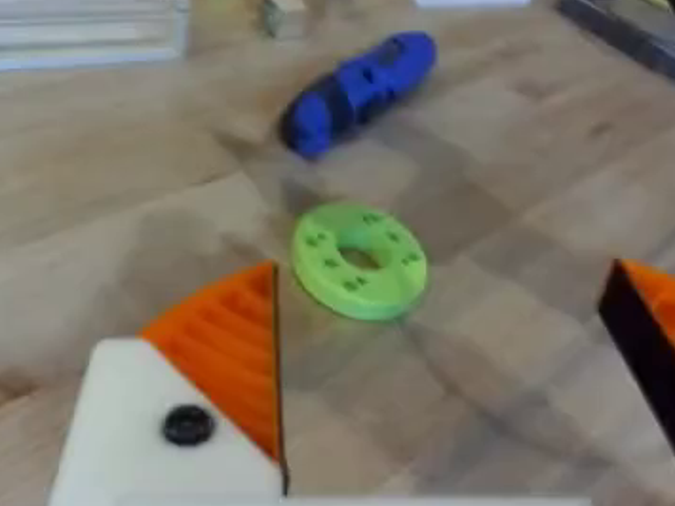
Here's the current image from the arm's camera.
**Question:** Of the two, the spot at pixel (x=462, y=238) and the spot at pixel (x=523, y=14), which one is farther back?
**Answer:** The spot at pixel (x=523, y=14)

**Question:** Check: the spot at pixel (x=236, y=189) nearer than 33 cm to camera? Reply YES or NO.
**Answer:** NO

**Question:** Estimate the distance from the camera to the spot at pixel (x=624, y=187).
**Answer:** 65.5 cm

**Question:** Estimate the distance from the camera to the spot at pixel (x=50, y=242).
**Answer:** 41.0 cm

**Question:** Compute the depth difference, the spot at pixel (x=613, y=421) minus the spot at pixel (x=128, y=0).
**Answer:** -9.2 cm

